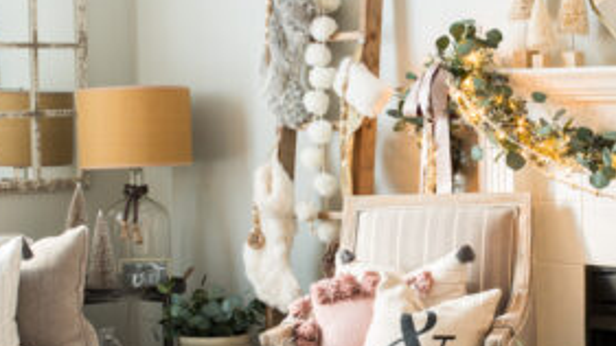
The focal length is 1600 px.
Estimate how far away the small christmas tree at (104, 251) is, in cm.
559.4
